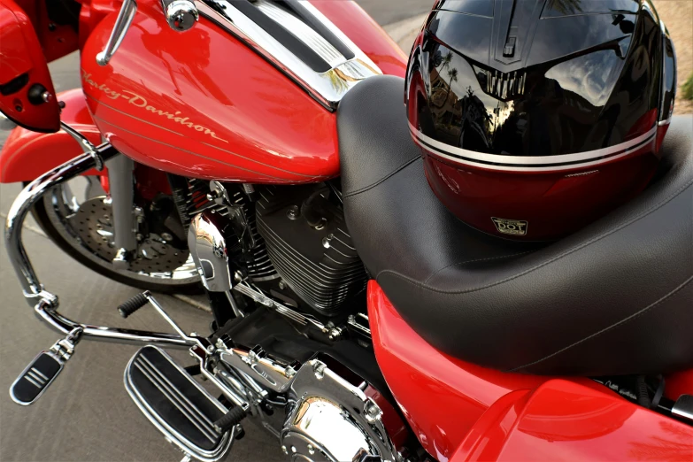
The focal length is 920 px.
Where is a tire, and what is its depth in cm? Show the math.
Position in the image: (103, 268)
Opposite edges: (32, 213), (198, 293)
Size in the image = √((198 − 32)² + (293 − 213)²) = 184 px
Physical size ≈ 39.5 cm
Distance = focal length × physical size ÷ size in the image = 920 × 39.5 ÷ 184 = 197.5 cm
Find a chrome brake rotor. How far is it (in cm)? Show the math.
Position in the image: (104, 246)
Opposite edges: (73, 215), (178, 267)
Size in the image = √((178 − 73)² + (267 − 215)²) = 117 px
Physical size ≈ 23.8 cm
Distance = focal length × physical size ÷ size in the image = 920 × 23.8 ÷ 117 = 187.1 cm
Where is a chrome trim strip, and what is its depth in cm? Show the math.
Position in the image: (531, 160)
Opposite edges: (414, 139), (651, 137)
Size in the image = √((651 − 414)² + (139 − 137)²) = 237 px
Physical size ≈ 27.7 cm
Distance = focal length × physical size ÷ size in the image = 920 × 27.7 ÷ 237 = 107.5 cm
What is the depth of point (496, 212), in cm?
113.2
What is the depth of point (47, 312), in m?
1.61
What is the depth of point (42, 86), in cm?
141.8
